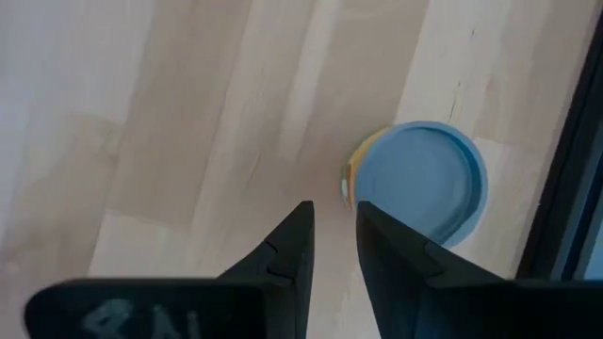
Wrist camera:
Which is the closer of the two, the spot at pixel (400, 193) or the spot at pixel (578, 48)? the spot at pixel (400, 193)
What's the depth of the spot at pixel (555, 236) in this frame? 175 millimeters
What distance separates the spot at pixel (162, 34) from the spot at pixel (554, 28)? 222 millimeters
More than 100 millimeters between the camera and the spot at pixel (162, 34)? yes
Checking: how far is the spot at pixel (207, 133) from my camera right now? 166 millimeters
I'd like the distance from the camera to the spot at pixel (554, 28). 176 millimeters
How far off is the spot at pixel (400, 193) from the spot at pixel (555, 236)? 108 millimeters
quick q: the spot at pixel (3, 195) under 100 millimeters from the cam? no
